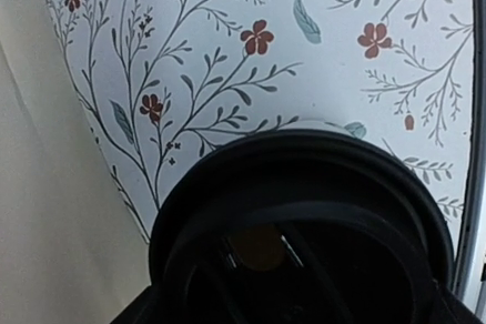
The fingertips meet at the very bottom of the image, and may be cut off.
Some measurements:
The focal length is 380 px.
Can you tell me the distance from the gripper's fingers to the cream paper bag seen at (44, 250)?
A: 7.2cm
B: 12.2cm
B
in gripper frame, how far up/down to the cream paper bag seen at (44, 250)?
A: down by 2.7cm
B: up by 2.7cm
A
